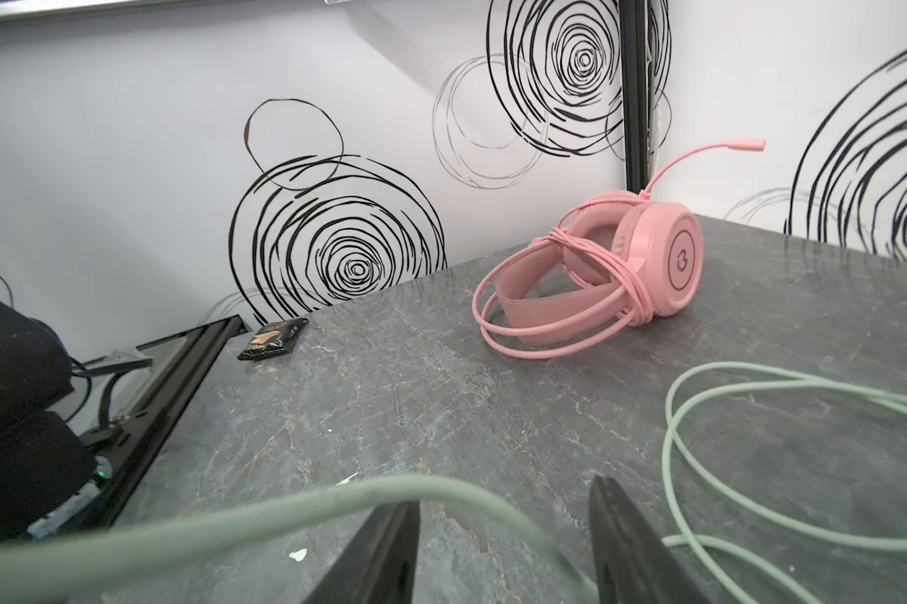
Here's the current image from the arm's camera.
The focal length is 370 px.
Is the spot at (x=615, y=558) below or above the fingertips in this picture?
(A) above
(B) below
(B)

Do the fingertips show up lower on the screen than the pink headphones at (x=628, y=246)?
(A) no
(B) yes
(B)

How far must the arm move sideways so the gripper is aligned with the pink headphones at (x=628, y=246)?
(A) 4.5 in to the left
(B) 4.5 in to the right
(B)

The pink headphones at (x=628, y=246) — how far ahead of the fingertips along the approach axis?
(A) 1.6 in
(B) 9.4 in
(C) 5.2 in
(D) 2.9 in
(B)

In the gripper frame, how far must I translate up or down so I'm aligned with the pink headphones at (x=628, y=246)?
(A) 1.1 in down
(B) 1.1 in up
(A)

